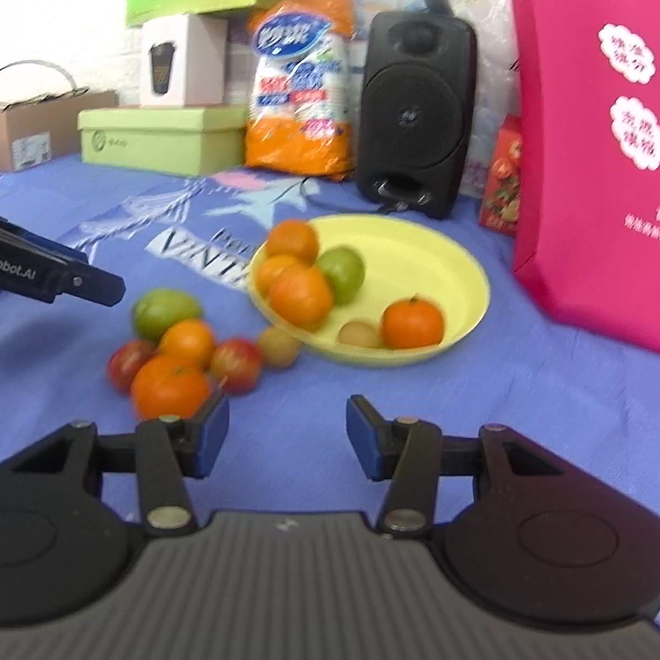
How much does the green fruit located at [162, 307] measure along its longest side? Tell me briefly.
Roughly 0.042 m at its longest.
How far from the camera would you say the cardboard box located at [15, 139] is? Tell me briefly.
0.551 m or so.
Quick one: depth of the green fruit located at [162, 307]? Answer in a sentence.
Its depth is about 0.242 m.
